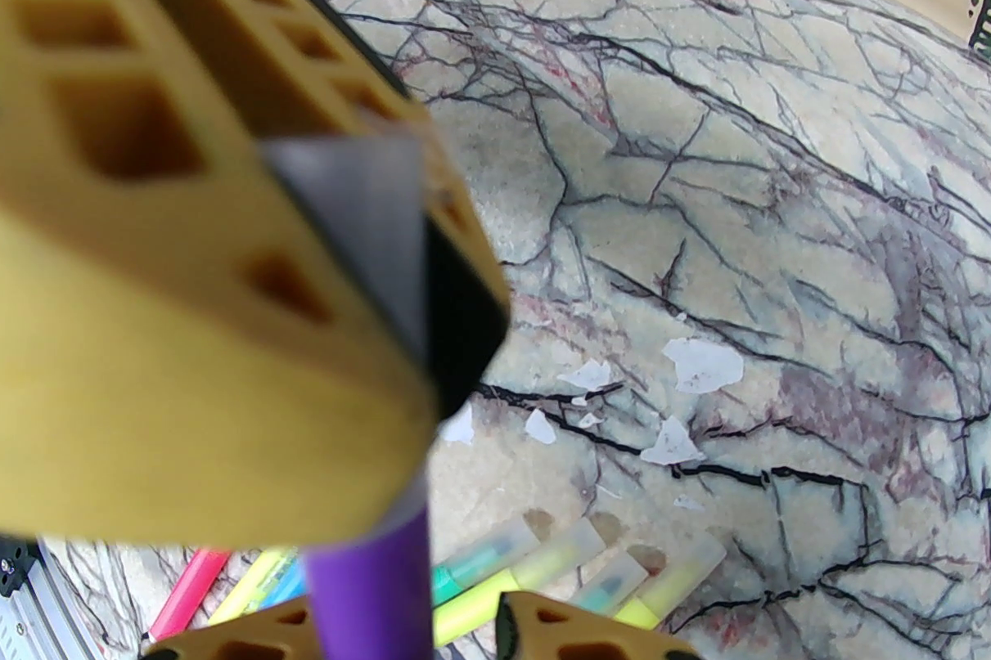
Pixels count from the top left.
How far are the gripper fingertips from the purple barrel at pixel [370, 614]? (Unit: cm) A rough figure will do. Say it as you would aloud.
four centimetres
